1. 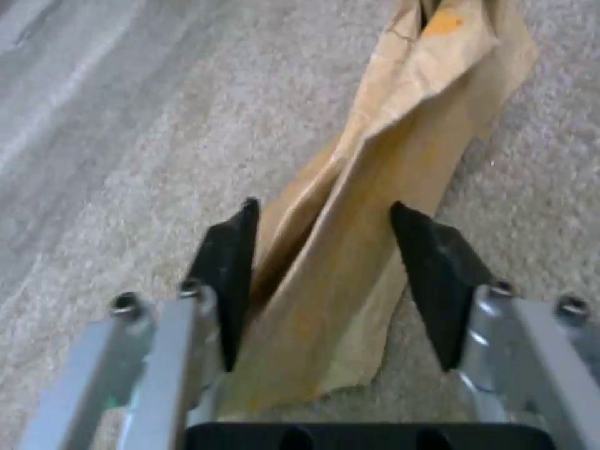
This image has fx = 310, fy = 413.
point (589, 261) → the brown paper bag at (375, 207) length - 8.5 centimetres
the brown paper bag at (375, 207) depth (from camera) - 11.6 centimetres
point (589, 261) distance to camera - 11.7 centimetres
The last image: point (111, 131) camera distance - 26.8 centimetres
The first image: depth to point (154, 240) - 20.2 centimetres
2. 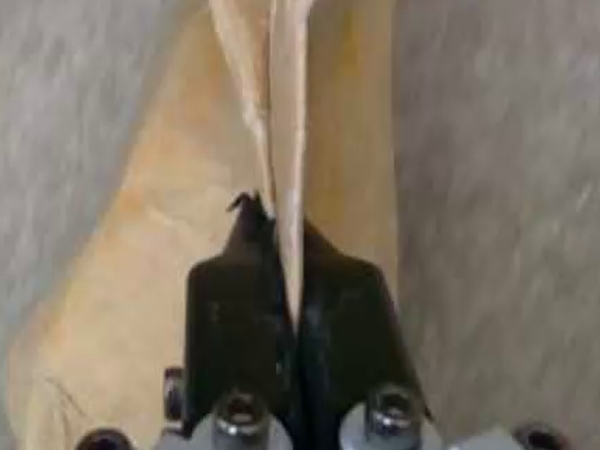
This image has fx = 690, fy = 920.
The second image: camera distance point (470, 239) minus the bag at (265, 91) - 2.9 centimetres
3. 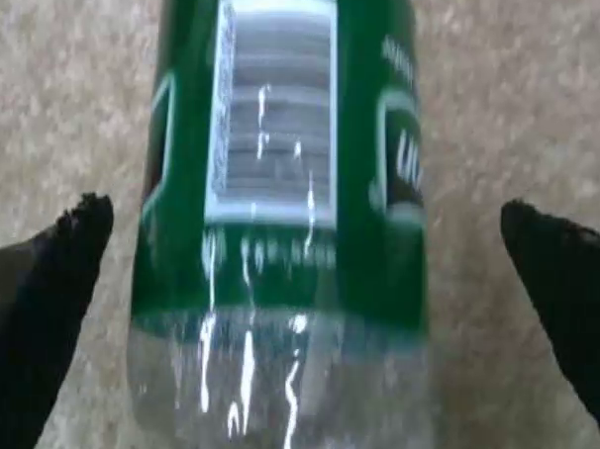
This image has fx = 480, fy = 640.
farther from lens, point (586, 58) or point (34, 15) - point (34, 15)
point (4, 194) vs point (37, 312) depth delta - 6.4 centimetres
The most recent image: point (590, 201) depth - 13.4 centimetres
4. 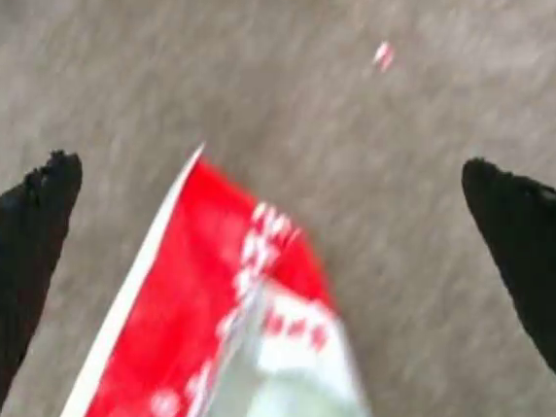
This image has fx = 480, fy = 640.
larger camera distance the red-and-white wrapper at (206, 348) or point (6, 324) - the red-and-white wrapper at (206, 348)
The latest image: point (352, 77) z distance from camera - 24.5 centimetres
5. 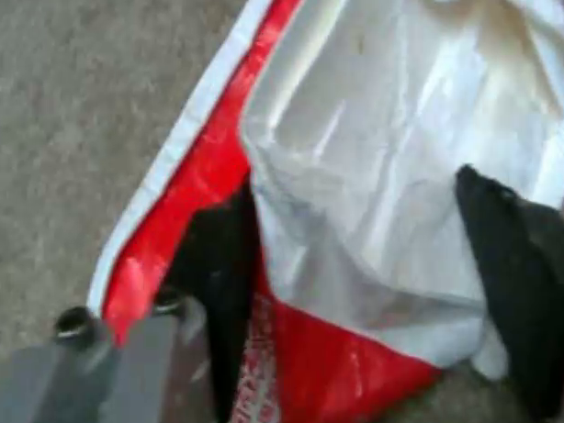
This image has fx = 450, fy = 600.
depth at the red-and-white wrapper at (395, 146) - 12.9 centimetres
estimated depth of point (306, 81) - 12.9 centimetres
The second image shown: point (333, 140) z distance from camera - 13.9 centimetres
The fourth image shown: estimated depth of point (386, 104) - 23.8 centimetres
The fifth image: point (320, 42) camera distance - 13.0 centimetres
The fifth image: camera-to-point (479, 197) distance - 11.2 centimetres
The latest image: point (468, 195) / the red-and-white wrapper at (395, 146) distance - 2.4 centimetres
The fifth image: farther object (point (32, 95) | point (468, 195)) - point (32, 95)
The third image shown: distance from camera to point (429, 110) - 14.7 centimetres
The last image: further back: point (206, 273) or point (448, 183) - point (448, 183)
